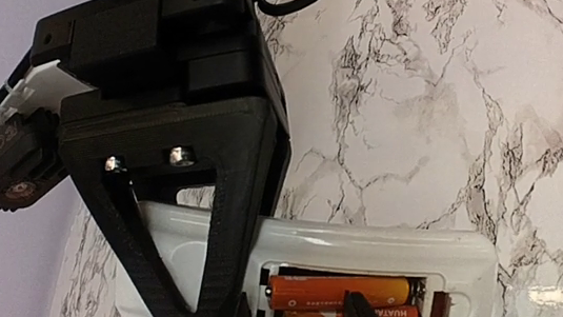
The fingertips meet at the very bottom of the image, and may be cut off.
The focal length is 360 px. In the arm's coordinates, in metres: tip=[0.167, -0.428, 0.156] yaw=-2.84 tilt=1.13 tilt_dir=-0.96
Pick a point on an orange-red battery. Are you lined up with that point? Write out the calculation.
Orange-red battery: pixel (290, 293)
Spot straight below the gripper: (296, 309)
Offset right in the picture: about 0.000 m
Offset up in the picture: about 0.004 m
Picture right, in the arm's axes = (cos(yaw), sin(yaw)) = (cos(-2.84), sin(-2.84)) = (-0.955, -0.297)
Picture up, in the arm's axes = (-sin(yaw), cos(yaw)) = (0.297, -0.955)
Move = offset right * picture right + offset up * picture up = 0.000 * (-0.955, -0.297) + 0.004 * (0.297, -0.955) = (0.001, -0.004) m
New position = tip + move = (0.167, -0.428) + (0.001, -0.004) = (0.168, -0.432) m
Length of the move = sqrt(0.001^2 + (-0.004)^2) = 0.004 m
Lined up (within 0.02 m)? 0.004 < 0.02, so yes
